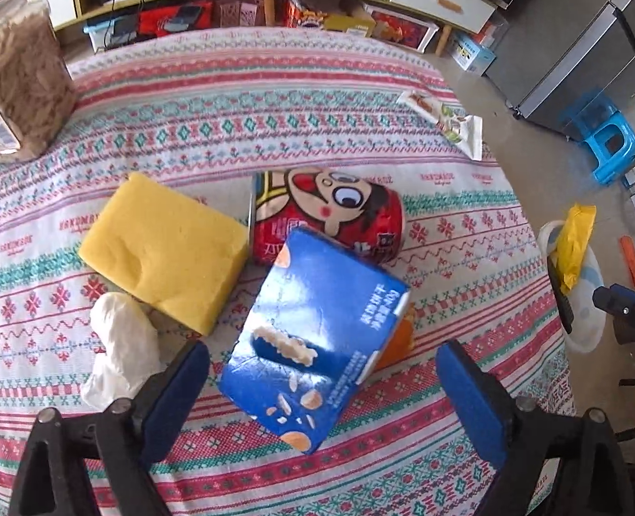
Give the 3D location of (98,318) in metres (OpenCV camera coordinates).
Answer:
(-0.106, 0.028, 0.112)

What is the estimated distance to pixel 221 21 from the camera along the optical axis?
2.389 feet

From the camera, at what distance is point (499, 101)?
1027mm

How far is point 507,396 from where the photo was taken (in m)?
0.07

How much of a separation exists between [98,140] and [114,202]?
0.308ft

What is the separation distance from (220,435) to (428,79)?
432 mm

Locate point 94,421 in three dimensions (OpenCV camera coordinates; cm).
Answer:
(-6.3, 4.6, 5.6)

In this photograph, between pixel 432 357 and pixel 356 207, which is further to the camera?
pixel 432 357

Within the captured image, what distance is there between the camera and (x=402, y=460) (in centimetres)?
14.7

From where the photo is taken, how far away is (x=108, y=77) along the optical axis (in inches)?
7.61

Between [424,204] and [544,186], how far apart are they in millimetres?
1042

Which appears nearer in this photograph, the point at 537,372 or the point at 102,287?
the point at 102,287

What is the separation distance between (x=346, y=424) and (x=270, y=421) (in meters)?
0.06

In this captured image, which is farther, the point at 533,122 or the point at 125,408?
the point at 533,122

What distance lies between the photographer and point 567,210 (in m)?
0.87

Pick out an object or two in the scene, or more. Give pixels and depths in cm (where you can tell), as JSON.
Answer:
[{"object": "orange peel", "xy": [394, 344]}, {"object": "crumpled white tissue", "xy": [124, 350], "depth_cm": 10.9}, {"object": "yellow sponge", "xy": [161, 248], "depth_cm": 13.4}, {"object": "blue carton", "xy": [315, 339], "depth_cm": 11.5}, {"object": "red cartoon can", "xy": [329, 214], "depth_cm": 14.7}, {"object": "patterned tablecloth", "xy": [286, 119], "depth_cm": 22.1}]

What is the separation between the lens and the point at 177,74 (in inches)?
8.43

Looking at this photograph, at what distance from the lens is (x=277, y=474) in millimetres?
131
